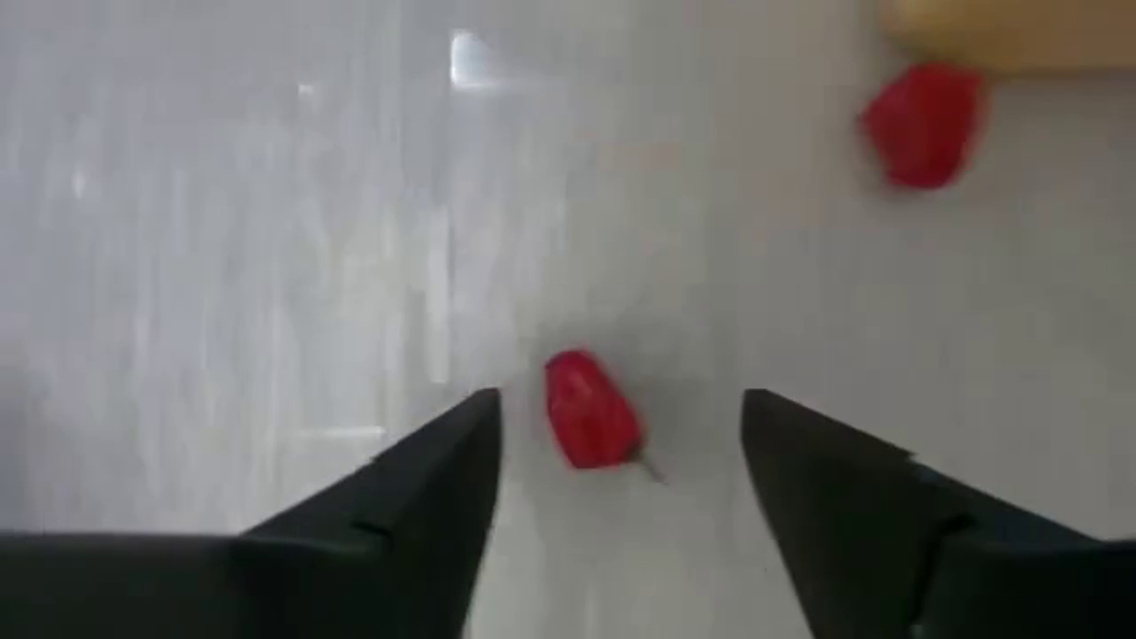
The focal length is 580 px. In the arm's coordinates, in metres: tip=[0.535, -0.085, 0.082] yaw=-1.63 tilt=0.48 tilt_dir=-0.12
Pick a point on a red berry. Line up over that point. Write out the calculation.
Red berry: pixel (590, 409)
Going straight down, the gripper lands at: (604, 418)
Error right in the image ≈ -0.004 m
Error up in the image ≈ 0.003 m
Image right, in the arm's axes = (cos(yaw), sin(yaw)) = (cos(-1.63), sin(-1.63)) = (-0.059, -0.998)
Image up, in the arm's axes = (-sin(yaw), cos(yaw)) = (0.998, -0.059)
Move = error right * image right + error up * image up = -0.004 * (-0.059, -0.998) + 0.003 * (0.998, -0.059) = (0.003, 0.004) m
Target = tip + move = (0.535, -0.085) + (0.003, 0.004) = (0.538, -0.081) m
Distance to move = sqrt(0.003^2 + 0.004^2) = 0.005 m
Lined up before the move (within 0.02 m)? 0.005 < 0.02, so yes
